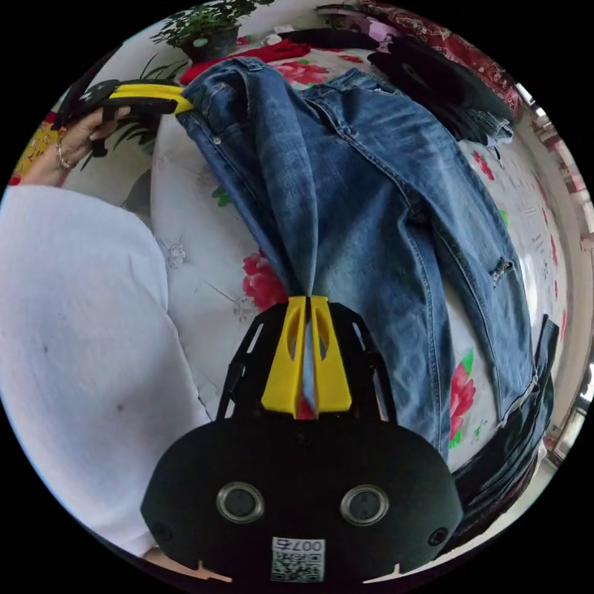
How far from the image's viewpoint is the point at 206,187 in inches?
6.29

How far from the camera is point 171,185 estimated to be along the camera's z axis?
16.2 cm

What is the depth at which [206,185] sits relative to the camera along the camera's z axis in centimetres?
16.0
